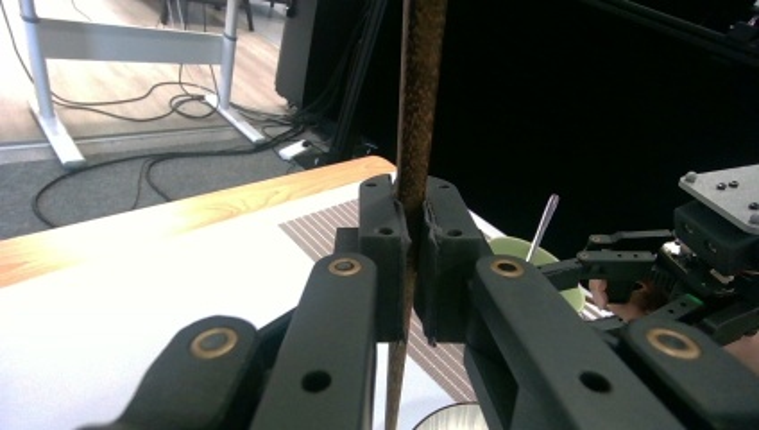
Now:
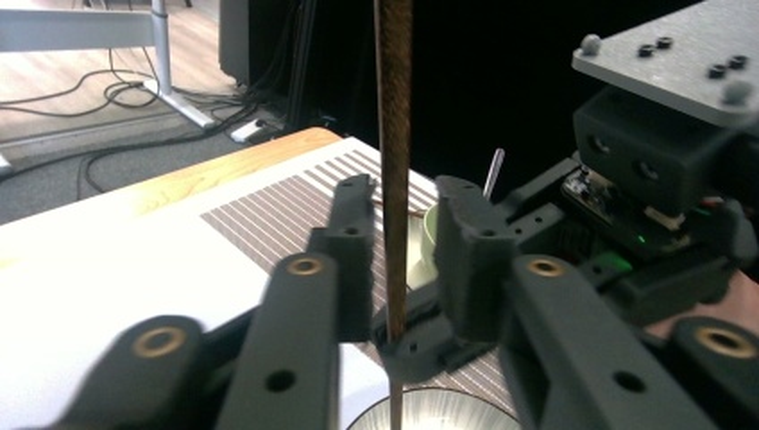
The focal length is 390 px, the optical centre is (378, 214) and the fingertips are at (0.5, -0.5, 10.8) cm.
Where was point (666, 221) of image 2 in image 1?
[721, 278]
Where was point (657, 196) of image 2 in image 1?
[716, 262]
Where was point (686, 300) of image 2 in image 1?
[737, 332]
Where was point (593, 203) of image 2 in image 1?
[678, 260]
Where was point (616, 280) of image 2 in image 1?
[700, 316]
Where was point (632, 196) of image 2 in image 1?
[702, 260]
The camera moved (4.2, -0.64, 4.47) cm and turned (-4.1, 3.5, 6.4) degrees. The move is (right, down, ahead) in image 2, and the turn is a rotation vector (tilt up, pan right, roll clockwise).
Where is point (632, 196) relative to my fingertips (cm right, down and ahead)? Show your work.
In image 1: (702, 260)
Lens distortion: small, but the shift is too small to rely on once the turn is undone
Depth by eye ≈ 14.4 cm
Right of the camera = (x − centre x) × depth ÷ focal length = (632 − 378) × 14.4 ÷ 390 = 9.4 cm
Down from the camera = (y − centre y) × depth ÷ focal length = (196 − 214) × 14.4 ÷ 390 = -0.7 cm
From the fingertips = (right, down, depth) − fingertips = (9.4, -0.7, 14.4) − (0.5, -0.5, 10.8) = (8.9, -0.2, 3.6) cm
Between the fingers? no
